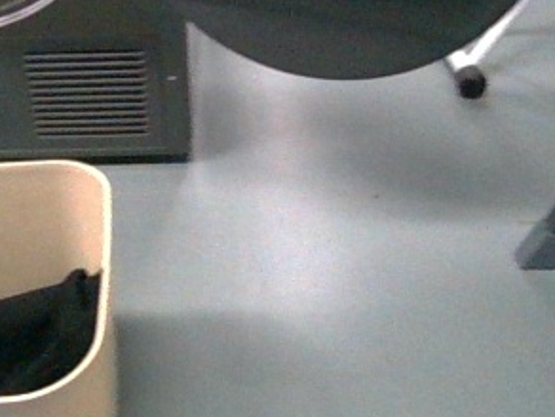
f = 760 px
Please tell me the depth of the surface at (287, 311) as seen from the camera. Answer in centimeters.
85 centimeters.
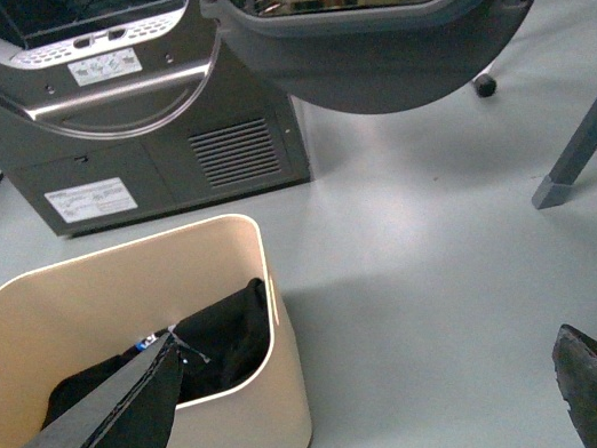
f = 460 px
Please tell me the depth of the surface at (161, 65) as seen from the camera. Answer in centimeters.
77 centimeters.
